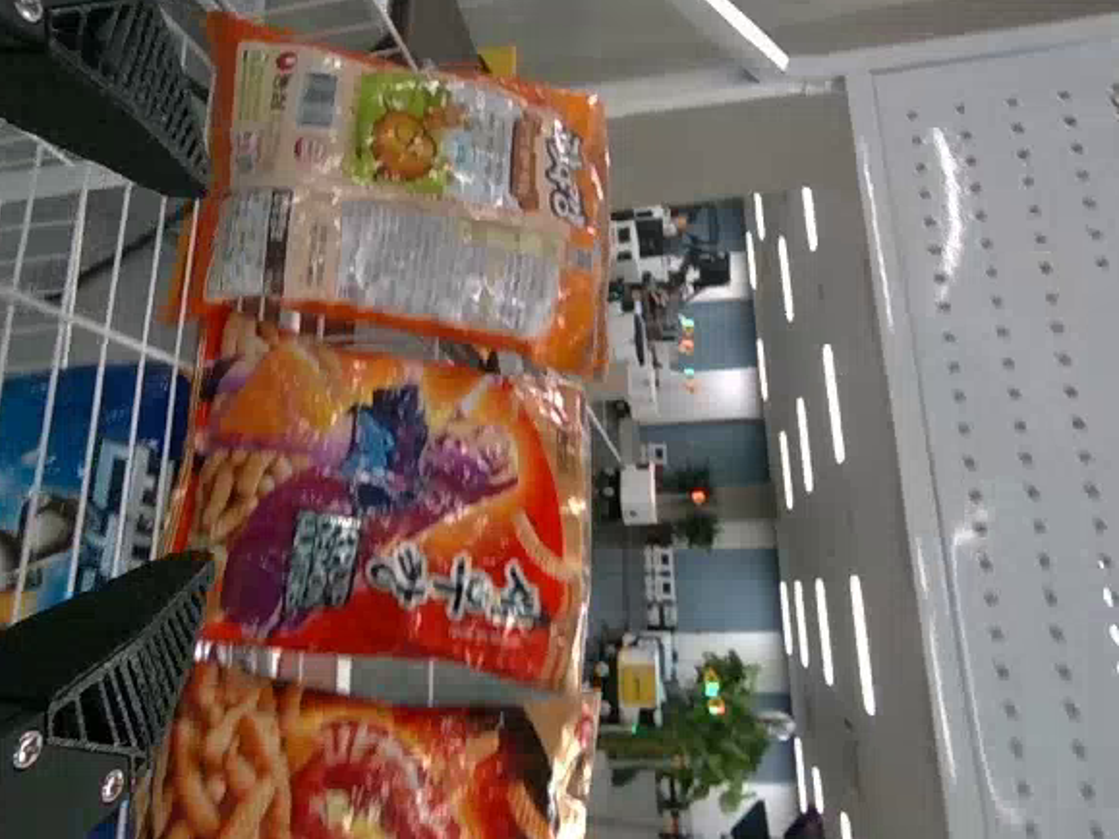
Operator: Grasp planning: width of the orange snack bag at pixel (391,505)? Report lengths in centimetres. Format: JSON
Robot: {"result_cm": 19.9}
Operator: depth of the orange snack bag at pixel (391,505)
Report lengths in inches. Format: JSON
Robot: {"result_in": 14.2}
